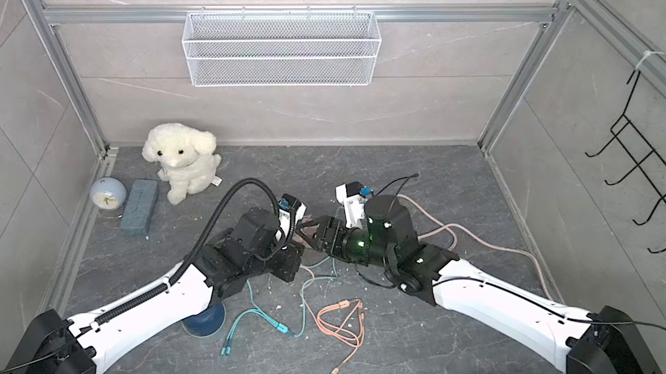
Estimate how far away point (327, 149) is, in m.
1.22
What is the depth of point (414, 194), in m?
1.12
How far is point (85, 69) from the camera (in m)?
1.08
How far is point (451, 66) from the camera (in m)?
1.06
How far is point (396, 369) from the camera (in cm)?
82.7
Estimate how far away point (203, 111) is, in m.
1.18
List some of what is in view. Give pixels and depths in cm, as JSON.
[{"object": "small globe ball", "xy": [108, 193], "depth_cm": 102.2}, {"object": "grey blue sponge block", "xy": [142, 198], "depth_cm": 106.7}, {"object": "white wire mesh basket", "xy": [244, 55], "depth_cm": 95.6}]
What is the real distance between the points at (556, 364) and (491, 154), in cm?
93.3
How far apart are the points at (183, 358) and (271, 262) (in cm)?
33.3
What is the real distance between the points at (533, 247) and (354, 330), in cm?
56.6
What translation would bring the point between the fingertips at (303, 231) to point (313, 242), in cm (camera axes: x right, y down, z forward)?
1.1, 1.0, -7.7
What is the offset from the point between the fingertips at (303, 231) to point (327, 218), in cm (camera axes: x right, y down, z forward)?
3.5, -3.4, -8.2
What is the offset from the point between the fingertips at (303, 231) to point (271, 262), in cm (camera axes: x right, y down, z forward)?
-6.3, 3.8, -11.1
